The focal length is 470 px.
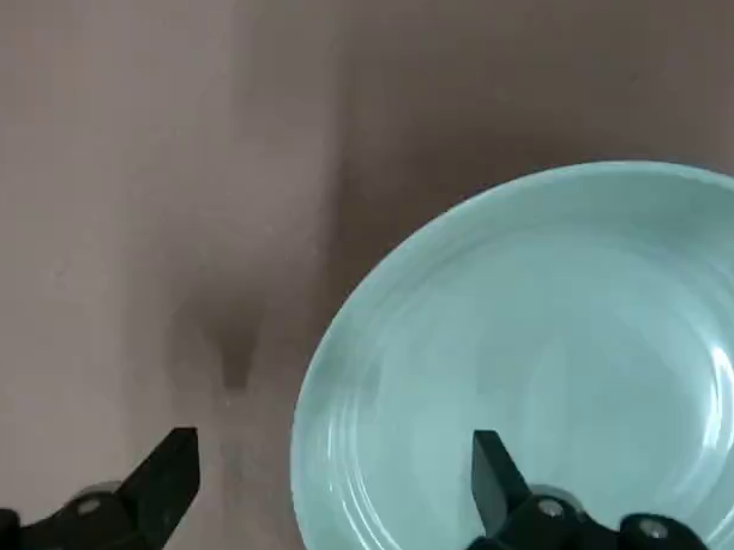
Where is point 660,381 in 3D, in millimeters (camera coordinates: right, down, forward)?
(107, 39, 169)

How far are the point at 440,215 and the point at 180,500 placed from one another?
119mm

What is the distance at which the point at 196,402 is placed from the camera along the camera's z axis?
0.172 meters

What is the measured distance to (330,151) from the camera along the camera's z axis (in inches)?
6.21

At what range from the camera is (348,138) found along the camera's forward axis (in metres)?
0.157

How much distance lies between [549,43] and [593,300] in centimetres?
8.8

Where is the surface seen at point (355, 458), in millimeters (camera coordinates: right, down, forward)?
(-4, 67, 168)

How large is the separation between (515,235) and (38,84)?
6.50 inches

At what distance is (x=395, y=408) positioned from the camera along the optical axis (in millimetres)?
170

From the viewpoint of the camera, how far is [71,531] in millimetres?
87

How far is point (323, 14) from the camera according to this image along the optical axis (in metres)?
0.150

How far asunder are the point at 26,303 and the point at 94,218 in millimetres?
41

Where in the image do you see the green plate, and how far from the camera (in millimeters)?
(554, 375), 169 millimeters

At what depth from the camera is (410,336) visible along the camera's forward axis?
165mm

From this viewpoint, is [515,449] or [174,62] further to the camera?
[515,449]

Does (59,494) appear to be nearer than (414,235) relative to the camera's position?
No

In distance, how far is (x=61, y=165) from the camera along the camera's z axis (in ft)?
0.513
